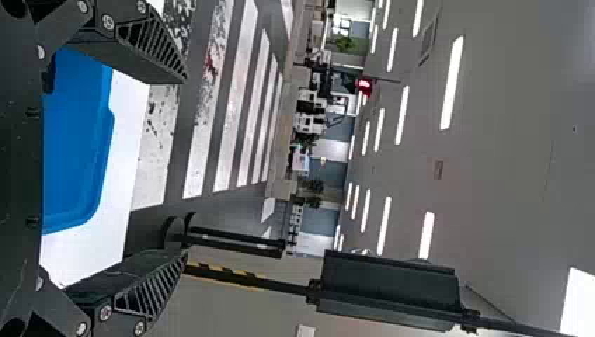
Tell me the distance from the camera to the spot at x=559, y=89.
Answer: 2.2 metres
What's the distance to the spot at x=410, y=289 from the camera position?
Answer: 1.5 metres
Say how far the spot at x=317, y=247 is from the spot at x=142, y=156.
Answer: 11.5 metres
What distance separates the spot at x=559, y=89 from the spot at x=487, y=35?
Answer: 1.5 metres
Would you say the spot at x=142, y=156 or the spot at x=487, y=35 is farther from the camera?
Answer: The spot at x=487, y=35
Could you estimate how far the spot at x=317, y=247 is from the camera?
Answer: 12.6 metres
What depth would a depth sensor at the camera report for the spot at x=390, y=61?
Answer: 8.2 metres
At what distance from the camera does the spot at x=451, y=225 appear?
Answer: 3.5 metres
